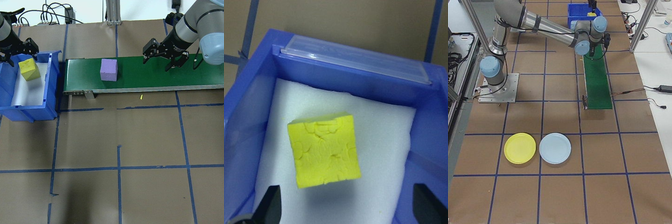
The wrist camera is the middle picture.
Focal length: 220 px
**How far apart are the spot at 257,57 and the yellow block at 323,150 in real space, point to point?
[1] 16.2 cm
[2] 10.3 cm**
[2] 10.3 cm

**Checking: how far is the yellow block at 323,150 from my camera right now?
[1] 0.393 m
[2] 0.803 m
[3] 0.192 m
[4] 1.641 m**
[3] 0.192 m

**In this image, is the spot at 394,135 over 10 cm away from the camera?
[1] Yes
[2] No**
[1] Yes

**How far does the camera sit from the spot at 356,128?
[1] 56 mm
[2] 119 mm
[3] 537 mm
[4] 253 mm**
[4] 253 mm

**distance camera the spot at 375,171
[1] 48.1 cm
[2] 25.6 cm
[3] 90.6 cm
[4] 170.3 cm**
[2] 25.6 cm

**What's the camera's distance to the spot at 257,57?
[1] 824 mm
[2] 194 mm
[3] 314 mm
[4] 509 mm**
[2] 194 mm

